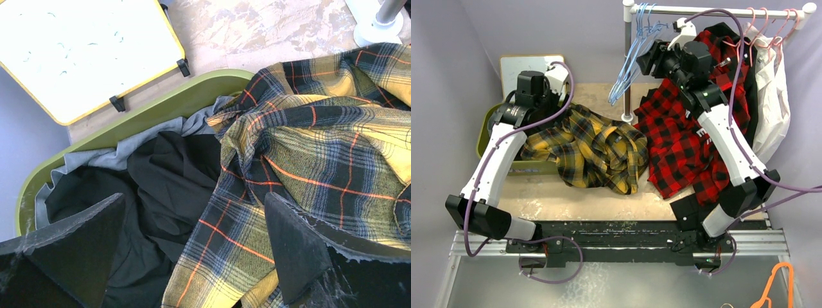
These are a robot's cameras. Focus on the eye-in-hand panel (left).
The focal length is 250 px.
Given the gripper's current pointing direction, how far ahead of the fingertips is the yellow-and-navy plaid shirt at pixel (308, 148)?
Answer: 0.05 meters
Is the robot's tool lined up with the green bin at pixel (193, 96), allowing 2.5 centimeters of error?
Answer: No
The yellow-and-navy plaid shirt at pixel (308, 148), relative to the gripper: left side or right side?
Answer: Right
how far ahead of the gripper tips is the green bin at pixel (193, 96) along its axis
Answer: 0.17 meters
